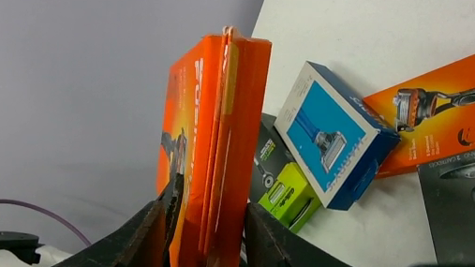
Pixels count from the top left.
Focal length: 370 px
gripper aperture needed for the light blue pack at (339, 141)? 114 millimetres
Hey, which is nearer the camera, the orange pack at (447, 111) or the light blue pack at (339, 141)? The orange pack
